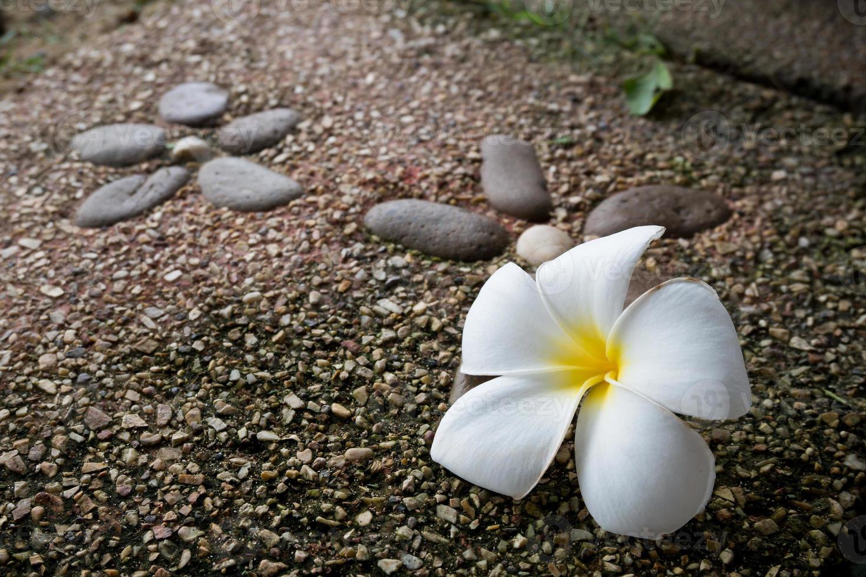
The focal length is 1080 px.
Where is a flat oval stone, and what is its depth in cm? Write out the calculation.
Location: (658, 211)
Edge pixels: (587, 218), (729, 208)
Span in pixels = sqrt((729 - 587)^2 + (218 - 208)^2) = 142 px
True span ≈ 4.9 cm
Distance = focal length * true span / span in pixels = 1080 * 4.9 / 142 = 37.3 cm
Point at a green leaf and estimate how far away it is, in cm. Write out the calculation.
Location: (647, 88)
Edge pixels: (628, 110), (667, 66)
Span in pixels = sqrt((667 - 628)^2 + (110 - 66)^2) = 59 px
True span ≈ 2.3 cm
Distance = focal length * true span / span in pixels = 1080 * 2.3 / 59 = 42.1 cm
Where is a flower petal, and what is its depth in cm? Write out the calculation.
Location: (508, 430)
Edge pixels: (448, 468), (586, 376)
Span in pixels = sqrt((586 - 448)^2 + (468 - 376)^2) = 166 px
True span ≈ 4.2 cm
Distance = focal length * true span / span in pixels = 1080 * 4.2 / 166 = 27.3 cm
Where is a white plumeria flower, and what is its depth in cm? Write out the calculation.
Location: (610, 381)
Edge pixels: (464, 363), (747, 410)
Span in pixels = sqrt((747 - 464)^2 + (410 - 363)^2) = 287 px
True span ≈ 7.2 cm
Distance = focal length * true span / span in pixels = 1080 * 7.2 / 287 = 27.1 cm
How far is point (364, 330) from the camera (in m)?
0.329
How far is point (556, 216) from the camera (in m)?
0.370
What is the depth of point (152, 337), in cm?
33.0
